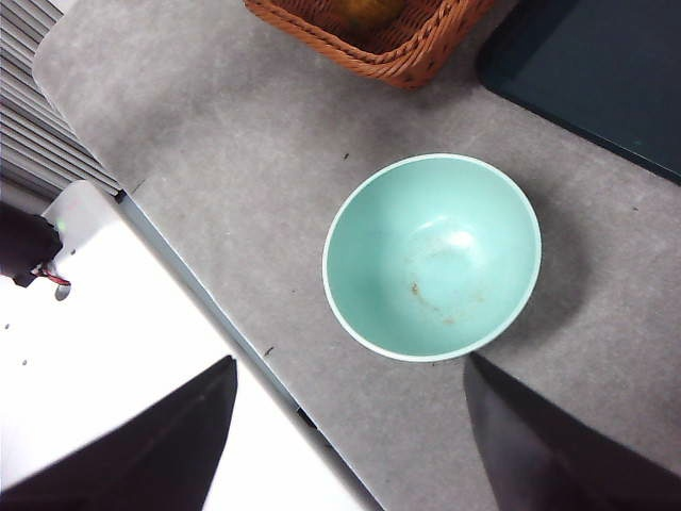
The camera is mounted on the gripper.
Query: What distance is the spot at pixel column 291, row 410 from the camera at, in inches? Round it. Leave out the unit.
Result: 13
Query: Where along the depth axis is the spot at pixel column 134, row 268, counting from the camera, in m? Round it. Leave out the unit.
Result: 0.41
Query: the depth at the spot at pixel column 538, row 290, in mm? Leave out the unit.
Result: 286
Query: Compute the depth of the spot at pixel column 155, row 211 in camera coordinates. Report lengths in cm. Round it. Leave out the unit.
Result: 43
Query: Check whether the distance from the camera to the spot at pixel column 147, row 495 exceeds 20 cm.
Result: Nope
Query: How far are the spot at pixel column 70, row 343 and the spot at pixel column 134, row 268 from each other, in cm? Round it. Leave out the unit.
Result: 8
